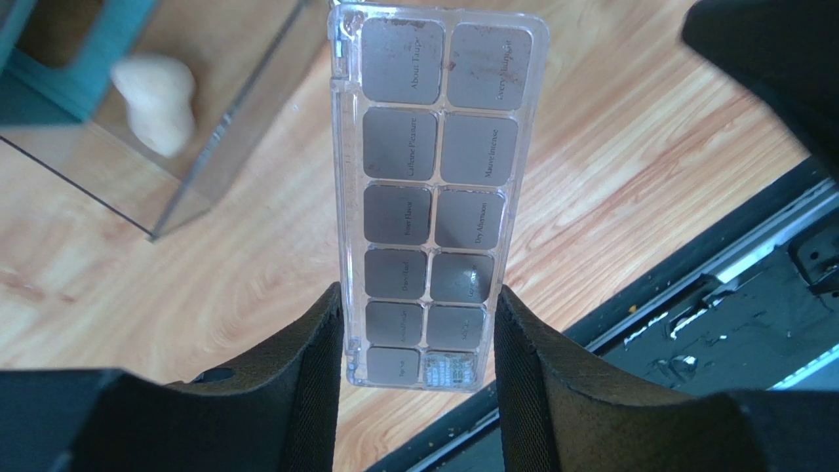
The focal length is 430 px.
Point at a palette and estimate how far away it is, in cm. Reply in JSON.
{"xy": [438, 67], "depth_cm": 10.2}
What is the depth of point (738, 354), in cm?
34.1
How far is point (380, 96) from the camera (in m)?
0.10
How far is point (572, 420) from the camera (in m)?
0.06
